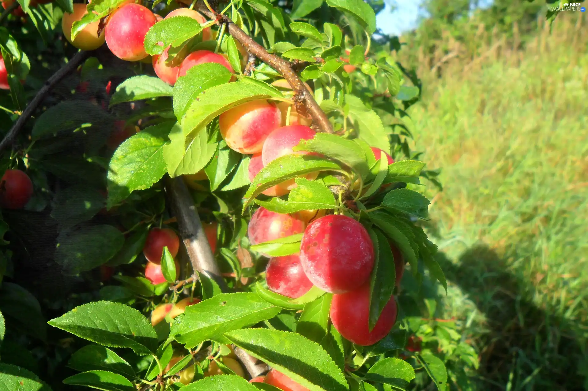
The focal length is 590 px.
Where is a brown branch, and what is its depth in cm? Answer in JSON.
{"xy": [276, 66], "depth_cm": 30.5}
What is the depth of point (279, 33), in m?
0.380
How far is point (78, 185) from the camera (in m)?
0.386
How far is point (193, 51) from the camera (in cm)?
32.7
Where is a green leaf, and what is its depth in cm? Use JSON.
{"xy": [220, 317], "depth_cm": 28.1}
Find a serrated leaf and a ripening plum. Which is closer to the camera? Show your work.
Serrated leaf: at (110, 325), depth ≈ 30.5 cm
Ripening plum: at (337, 253), depth ≈ 25.8 cm
Compare the depths: 25.8 < 30.5
Answer: ripening plum
